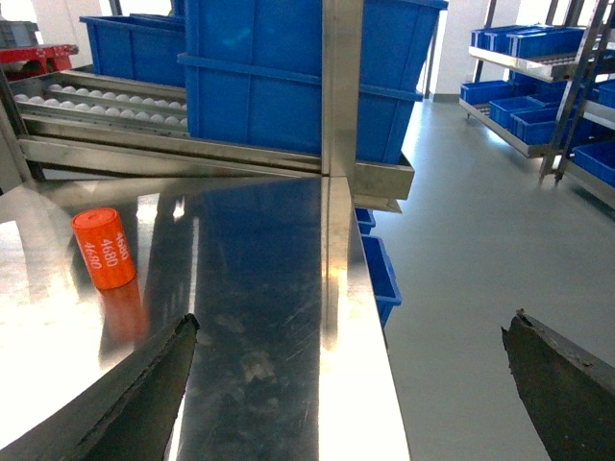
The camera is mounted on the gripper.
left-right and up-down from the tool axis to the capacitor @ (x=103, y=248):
24.3 centimeters left, then 14.7 centimeters down
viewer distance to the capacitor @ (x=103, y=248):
41.7 centimeters
